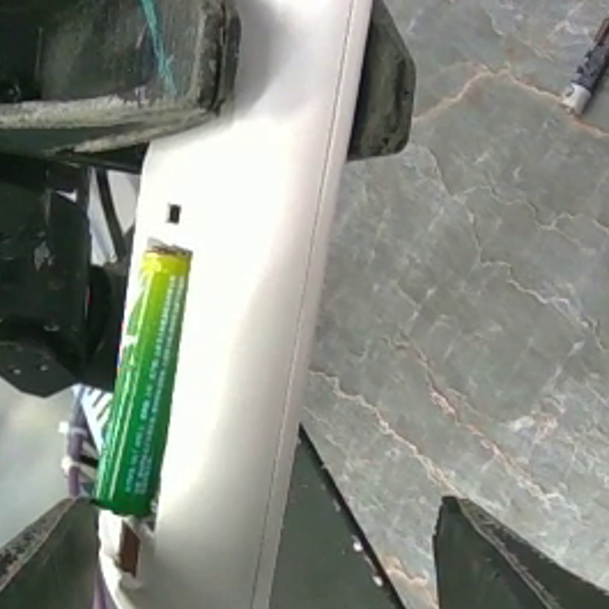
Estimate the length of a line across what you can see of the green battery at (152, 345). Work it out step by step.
True size ≈ 4.3 cm
Endpoints: (122, 512), (170, 250)
Size in the image = √((170 - 122)² + (512 - 250)²) = 266 px
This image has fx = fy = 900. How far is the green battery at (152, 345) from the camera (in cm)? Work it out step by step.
Distance from the camera = focal length × true size / size in the image = 900 × 4.3 / 266 = 14.5 cm
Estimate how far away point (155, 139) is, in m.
0.14
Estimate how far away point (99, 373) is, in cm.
45.8
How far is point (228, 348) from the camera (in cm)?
12.8
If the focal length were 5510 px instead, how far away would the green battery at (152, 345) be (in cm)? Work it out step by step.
Distance from the camera = focal length × true size / size in the image = 5510 × 4.3 / 266 = 89.1 cm
